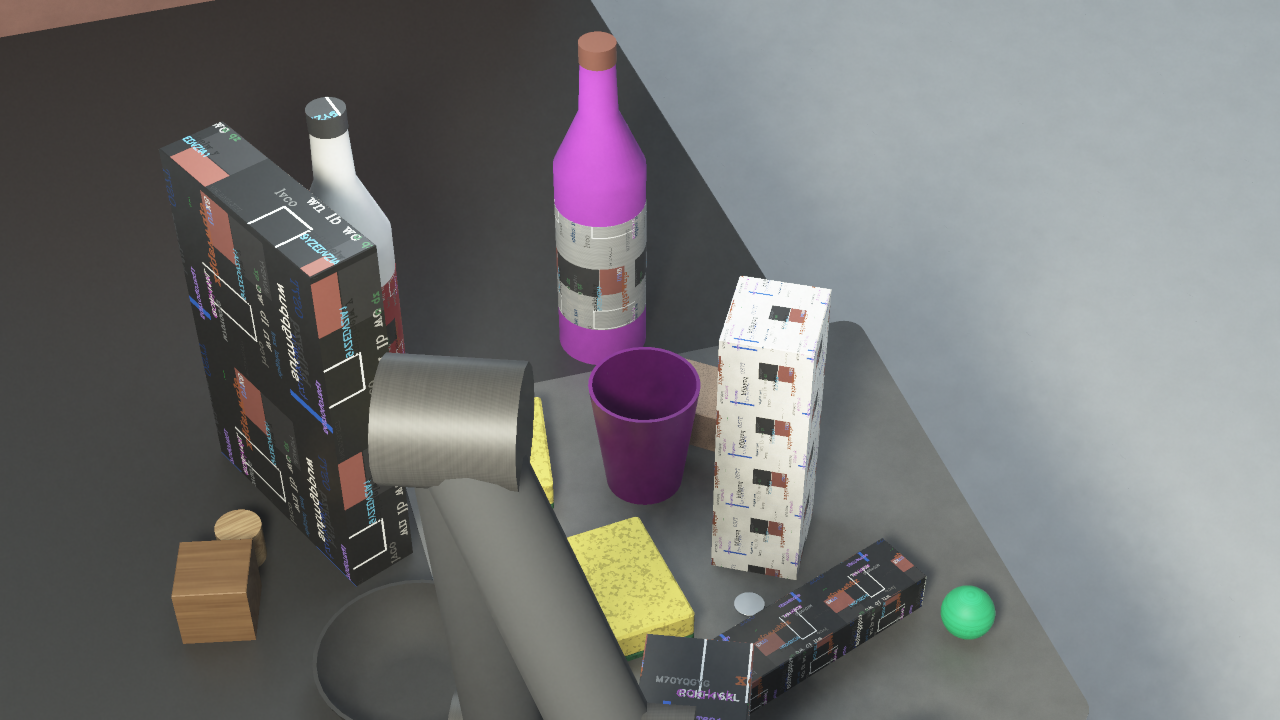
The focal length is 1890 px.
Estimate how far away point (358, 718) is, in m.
1.33
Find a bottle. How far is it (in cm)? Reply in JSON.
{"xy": [600, 216], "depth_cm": 152.4}
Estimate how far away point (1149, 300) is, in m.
2.68
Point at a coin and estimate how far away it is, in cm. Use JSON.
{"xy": [748, 604], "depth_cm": 142.4}
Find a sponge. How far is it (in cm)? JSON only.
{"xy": [632, 584], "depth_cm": 140.2}
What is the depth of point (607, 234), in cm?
153.7
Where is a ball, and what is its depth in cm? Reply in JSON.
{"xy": [968, 612], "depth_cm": 137.5}
